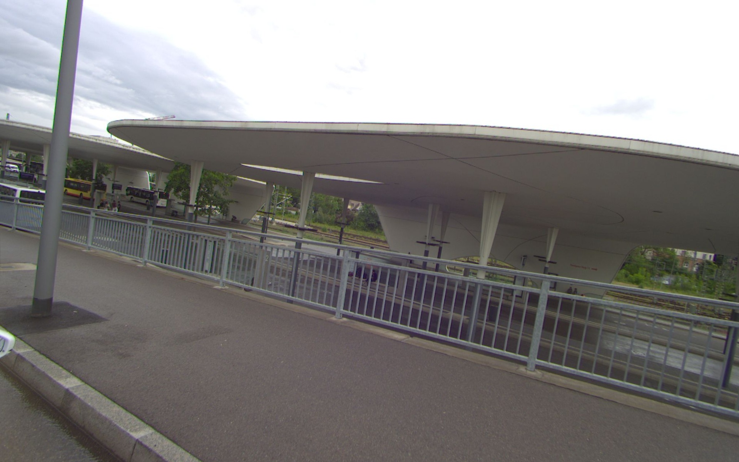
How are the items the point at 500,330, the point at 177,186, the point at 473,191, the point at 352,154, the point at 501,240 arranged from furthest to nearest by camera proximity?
the point at 501,240 → the point at 177,186 → the point at 500,330 → the point at 473,191 → the point at 352,154

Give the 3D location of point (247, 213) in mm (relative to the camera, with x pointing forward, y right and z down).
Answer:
(66856, -21808, -4670)

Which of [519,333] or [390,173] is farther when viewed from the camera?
[519,333]

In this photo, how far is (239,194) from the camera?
2667 inches

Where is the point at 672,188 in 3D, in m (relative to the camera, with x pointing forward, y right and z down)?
(9.90, 7.87, -1.33)

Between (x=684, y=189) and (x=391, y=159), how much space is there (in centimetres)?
806

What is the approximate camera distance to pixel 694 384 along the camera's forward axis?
17.7 m

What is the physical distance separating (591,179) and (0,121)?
41401mm

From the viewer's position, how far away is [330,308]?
21.5 m

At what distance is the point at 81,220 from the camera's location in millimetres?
9395

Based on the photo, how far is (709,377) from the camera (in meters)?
19.6

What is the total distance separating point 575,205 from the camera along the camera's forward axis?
45.9 ft

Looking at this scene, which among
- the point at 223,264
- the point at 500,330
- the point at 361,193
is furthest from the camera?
the point at 361,193

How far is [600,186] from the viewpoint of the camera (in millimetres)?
10540

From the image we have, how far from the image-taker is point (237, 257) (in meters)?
6.31

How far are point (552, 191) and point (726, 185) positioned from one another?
3.96 metres

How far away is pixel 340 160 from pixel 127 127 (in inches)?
464

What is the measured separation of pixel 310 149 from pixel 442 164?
498 cm

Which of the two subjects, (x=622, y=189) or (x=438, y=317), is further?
(x=438, y=317)

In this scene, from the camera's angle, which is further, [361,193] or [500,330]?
[361,193]

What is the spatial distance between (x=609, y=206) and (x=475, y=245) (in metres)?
32.9

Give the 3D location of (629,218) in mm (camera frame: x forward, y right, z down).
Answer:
(15273, 10396, -898)

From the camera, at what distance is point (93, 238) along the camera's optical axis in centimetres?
905
